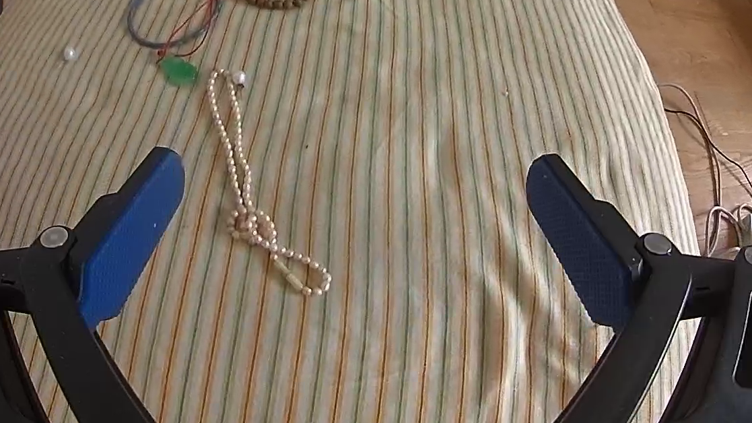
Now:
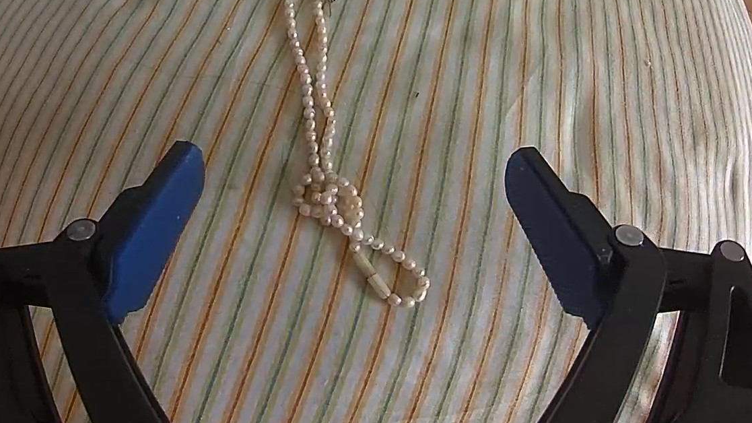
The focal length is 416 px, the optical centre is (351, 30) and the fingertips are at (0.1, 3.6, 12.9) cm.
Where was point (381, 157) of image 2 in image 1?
[285, 192]
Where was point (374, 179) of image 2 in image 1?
[282, 208]
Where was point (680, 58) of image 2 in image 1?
[541, 82]
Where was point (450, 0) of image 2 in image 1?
[329, 73]
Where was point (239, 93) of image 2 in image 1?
[183, 160]
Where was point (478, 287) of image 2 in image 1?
[370, 277]
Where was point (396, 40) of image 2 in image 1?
[290, 109]
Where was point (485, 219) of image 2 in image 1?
[366, 229]
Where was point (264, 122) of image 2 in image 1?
[202, 179]
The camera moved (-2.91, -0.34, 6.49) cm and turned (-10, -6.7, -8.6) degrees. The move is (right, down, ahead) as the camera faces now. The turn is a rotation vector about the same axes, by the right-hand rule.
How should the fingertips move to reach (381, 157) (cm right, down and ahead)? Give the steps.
In image 1: (285, 192)
Lens distortion: too large to triangulate
Estimated depth ≈ 14.4 cm
Right of the camera = (x − centre x) × depth / focal length = (381 − 351) × 14.4 / 416 = 1.0 cm
Down from the camera = (y − centre y) × depth / focal length = (157 − 30) × 14.4 / 416 = 4.4 cm
From the fingertips = (right, down, depth) − fingertips = (1.0, 4.4, 14.4) − (0.1, 3.6, 12.9) = (0.9, 0.8, 1.5) cm
Between the fingers? maybe
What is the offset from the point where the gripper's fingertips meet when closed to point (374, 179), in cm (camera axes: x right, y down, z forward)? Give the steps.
In image 1: (282, 208)
Lens distortion: too large to triangulate
Estimated depth ≈ 14.0 cm
Right of the camera ≈ 0.8 cm
Down from the camera ≈ 5.2 cm
From the fingertips = (right, down, depth) − fingertips = (0.8, 5.2, 14.0) − (0.1, 3.6, 12.9) = (0.7, 1.6, 1.1) cm
Between the fingers? no
